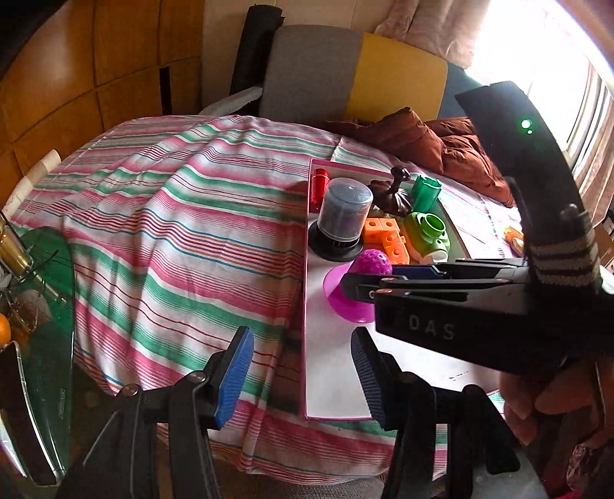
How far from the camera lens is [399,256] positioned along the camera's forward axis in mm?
211

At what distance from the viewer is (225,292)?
0.194 meters

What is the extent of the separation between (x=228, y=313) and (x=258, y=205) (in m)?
0.142

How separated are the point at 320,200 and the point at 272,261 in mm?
89

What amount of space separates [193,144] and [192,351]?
380 millimetres

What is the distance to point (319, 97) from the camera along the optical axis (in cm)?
79.5

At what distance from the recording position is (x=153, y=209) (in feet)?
0.761

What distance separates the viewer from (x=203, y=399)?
0.221 feet

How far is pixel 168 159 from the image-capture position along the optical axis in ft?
1.074

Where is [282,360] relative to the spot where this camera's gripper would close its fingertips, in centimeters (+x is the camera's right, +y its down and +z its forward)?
(-1.4, 3.3, 3.3)

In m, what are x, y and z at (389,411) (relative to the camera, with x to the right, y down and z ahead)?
(0.029, 0.047, 0.063)

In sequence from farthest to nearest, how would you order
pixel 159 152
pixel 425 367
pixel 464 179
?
pixel 464 179 → pixel 159 152 → pixel 425 367

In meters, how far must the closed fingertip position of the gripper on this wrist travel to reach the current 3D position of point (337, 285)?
0.064

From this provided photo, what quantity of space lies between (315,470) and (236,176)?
1.133 feet

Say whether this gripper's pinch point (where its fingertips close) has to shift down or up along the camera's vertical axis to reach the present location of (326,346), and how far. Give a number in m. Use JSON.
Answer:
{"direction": "down", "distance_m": 0.025}

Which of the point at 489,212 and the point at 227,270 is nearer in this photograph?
the point at 227,270

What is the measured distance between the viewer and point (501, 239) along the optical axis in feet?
1.080

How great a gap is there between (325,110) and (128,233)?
3.034ft

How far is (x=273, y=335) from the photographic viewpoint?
0.175 meters

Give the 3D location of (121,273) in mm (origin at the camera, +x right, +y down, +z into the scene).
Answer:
(-179, 5, 186)

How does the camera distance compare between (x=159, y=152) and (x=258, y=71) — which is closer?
(x=159, y=152)

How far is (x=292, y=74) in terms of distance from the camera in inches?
29.18

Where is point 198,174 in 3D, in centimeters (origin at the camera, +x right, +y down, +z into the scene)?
(-14.9, -13.7, 30.1)

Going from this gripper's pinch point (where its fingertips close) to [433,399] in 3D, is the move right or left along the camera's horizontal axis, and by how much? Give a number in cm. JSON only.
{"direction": "right", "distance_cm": 4.4}

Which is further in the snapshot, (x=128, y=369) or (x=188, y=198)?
(x=188, y=198)

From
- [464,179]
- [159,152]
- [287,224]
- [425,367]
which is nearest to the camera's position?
[425,367]

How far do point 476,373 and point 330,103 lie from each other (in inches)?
39.96
